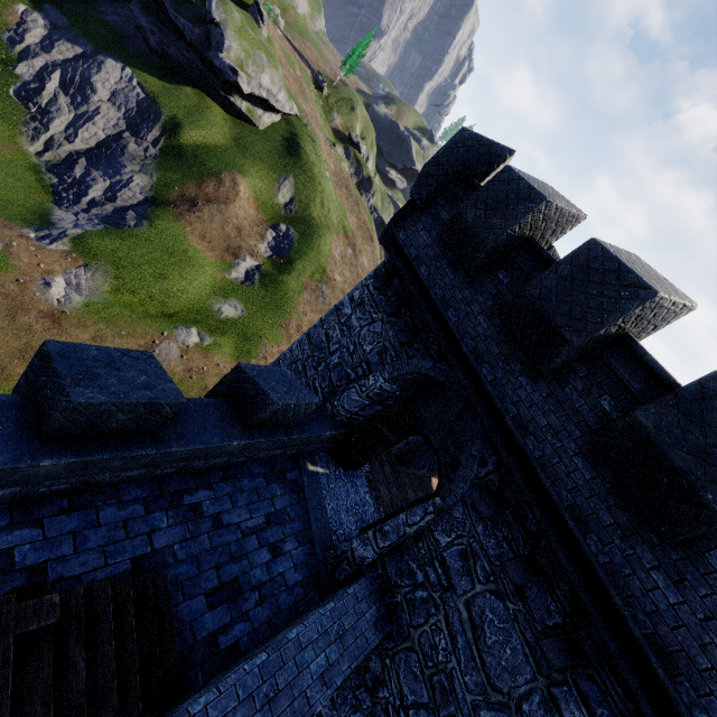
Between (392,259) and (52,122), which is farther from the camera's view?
(52,122)

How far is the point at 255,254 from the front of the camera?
3350 cm

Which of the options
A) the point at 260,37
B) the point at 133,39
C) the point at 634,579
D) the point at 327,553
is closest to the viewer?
the point at 634,579

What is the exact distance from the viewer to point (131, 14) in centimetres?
3516

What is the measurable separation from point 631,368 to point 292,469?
22.9 feet

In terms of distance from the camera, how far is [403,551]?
6926 mm

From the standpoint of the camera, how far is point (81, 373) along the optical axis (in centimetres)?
434

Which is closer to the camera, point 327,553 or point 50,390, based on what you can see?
point 50,390

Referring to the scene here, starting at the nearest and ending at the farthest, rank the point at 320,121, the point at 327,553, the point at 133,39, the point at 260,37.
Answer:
the point at 327,553, the point at 133,39, the point at 260,37, the point at 320,121

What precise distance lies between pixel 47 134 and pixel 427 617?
41213 millimetres

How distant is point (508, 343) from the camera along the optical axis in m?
6.40

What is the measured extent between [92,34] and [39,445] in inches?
1768

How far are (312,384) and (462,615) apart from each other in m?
6.37

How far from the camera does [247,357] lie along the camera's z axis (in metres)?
25.4

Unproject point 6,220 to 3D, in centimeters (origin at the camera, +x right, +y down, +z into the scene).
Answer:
(-2110, -829, 2147)

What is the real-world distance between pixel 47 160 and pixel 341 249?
2682 centimetres

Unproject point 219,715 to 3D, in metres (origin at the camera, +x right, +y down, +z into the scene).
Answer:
(-1.58, 4.05, 4.07)

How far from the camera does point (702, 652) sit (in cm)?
388

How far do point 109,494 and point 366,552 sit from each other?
4714 millimetres

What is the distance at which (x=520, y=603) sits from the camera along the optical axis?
546 centimetres

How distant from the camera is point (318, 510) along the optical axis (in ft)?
27.5

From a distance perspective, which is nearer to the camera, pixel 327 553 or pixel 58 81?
pixel 327 553

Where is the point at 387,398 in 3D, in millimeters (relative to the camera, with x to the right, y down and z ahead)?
(728, 1013, 9133)
